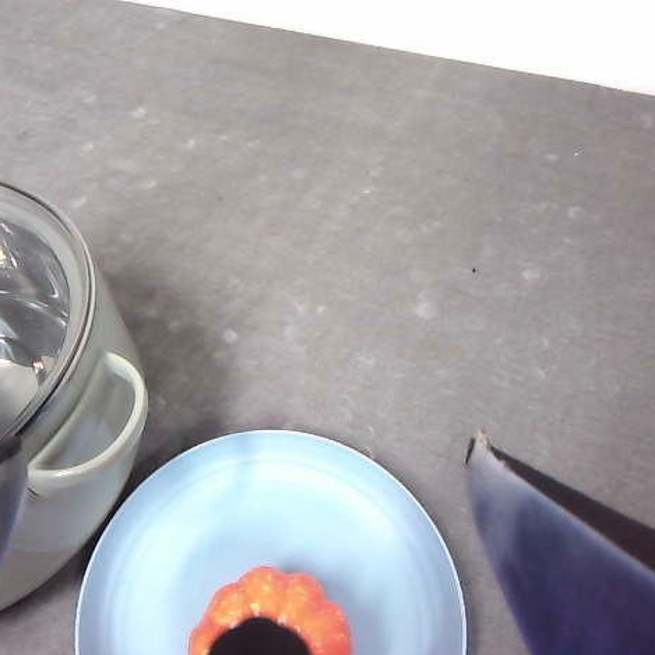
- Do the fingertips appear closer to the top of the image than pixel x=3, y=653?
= yes
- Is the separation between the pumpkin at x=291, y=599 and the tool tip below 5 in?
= no
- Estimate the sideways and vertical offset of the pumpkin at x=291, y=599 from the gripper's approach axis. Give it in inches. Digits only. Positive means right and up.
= 0.8, -5.9
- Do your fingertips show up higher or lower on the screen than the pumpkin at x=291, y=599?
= higher
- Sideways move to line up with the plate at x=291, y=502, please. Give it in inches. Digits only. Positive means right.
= 1.0
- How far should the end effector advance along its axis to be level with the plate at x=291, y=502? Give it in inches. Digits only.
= 7.9
